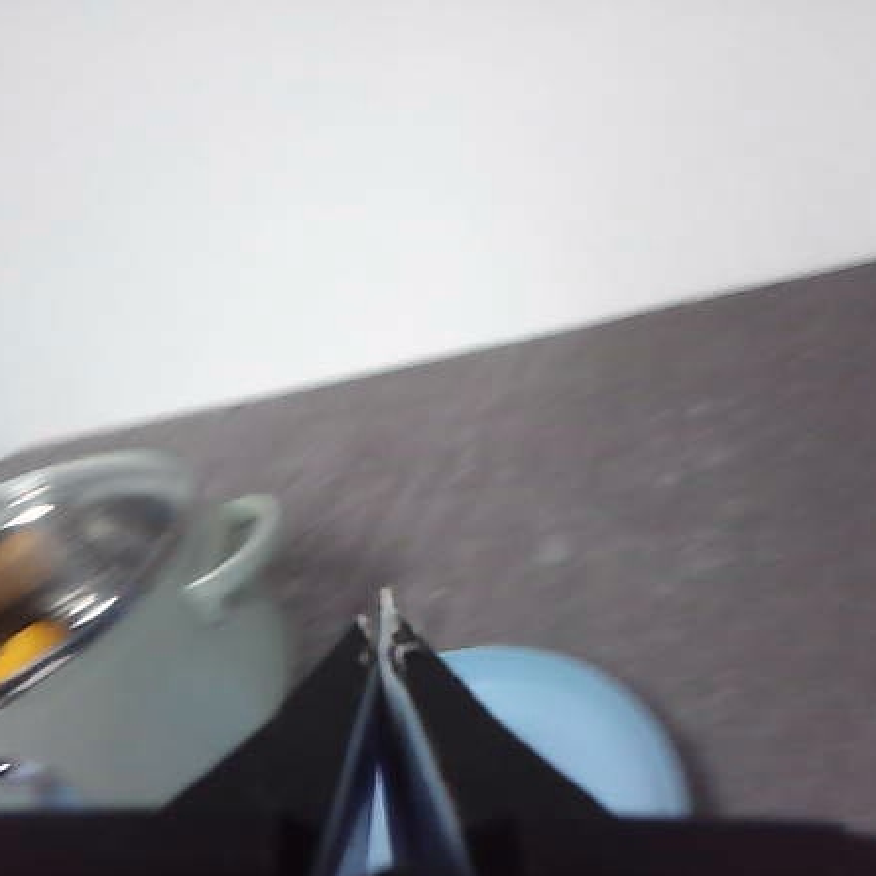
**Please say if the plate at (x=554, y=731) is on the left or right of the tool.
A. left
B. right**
B. right

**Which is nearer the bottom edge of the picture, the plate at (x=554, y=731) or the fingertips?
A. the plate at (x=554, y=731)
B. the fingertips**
A. the plate at (x=554, y=731)

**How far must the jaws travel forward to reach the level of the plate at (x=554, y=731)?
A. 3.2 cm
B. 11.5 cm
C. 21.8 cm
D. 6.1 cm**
C. 21.8 cm

